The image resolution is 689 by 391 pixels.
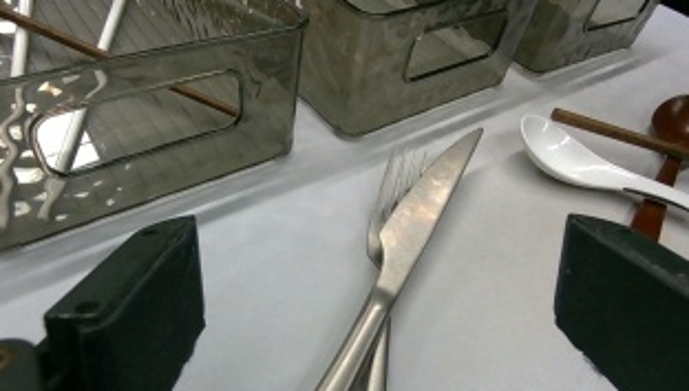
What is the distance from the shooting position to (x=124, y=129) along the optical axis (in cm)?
26.0

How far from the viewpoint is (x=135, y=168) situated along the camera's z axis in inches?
8.16

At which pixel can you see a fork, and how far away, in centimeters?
(376, 235), 22.7 centimeters

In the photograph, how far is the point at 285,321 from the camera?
0.193m

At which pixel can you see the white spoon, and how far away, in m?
(592, 164), 0.279 m

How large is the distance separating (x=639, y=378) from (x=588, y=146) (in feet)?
0.899

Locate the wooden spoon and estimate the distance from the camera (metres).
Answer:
(681,124), 0.316 metres

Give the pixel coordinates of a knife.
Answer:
[394,263]

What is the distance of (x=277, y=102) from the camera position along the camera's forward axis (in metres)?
0.233

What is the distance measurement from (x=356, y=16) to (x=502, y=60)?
14.1 centimetres

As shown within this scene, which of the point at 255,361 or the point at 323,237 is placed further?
the point at 323,237

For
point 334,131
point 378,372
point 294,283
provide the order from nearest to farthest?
point 378,372
point 294,283
point 334,131

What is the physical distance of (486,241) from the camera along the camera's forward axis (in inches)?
9.49

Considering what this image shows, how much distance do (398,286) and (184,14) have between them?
9.96 inches

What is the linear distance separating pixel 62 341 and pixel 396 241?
0.161 metres

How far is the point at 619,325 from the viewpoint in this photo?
7.4 centimetres

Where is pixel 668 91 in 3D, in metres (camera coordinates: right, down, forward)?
(0.259, -0.083, 0.385)

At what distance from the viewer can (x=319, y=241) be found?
8.89 inches

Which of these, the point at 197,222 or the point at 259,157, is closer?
the point at 197,222

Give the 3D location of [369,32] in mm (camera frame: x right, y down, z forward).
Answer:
(12, -79, 233)

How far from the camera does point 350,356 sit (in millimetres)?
177
